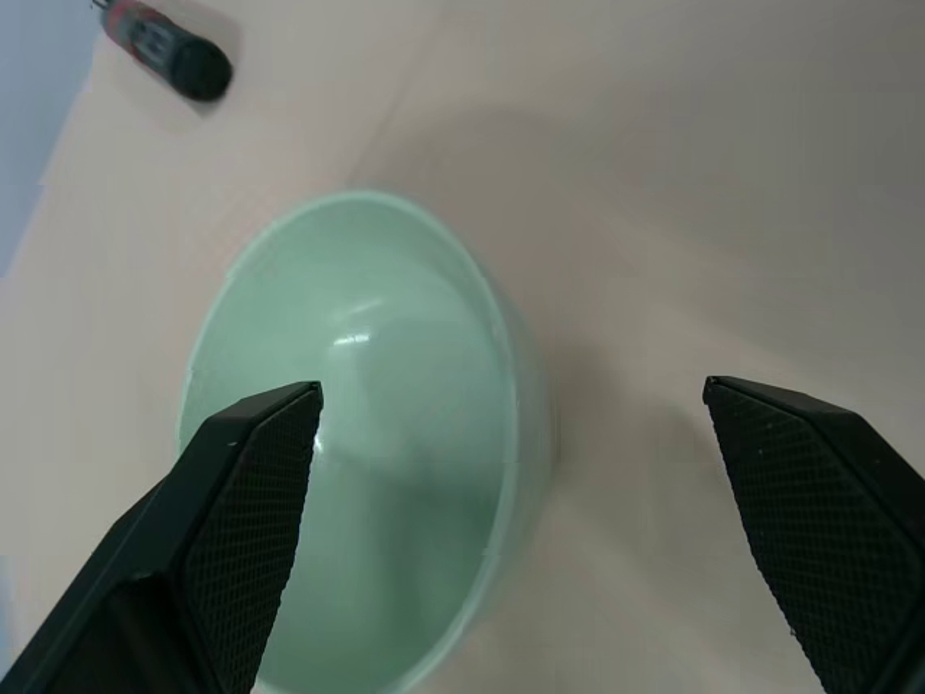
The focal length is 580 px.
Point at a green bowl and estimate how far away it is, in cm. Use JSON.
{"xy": [362, 433], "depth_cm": 18.4}
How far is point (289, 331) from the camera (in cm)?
18.4
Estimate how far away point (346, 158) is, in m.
0.24
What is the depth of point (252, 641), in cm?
7.1
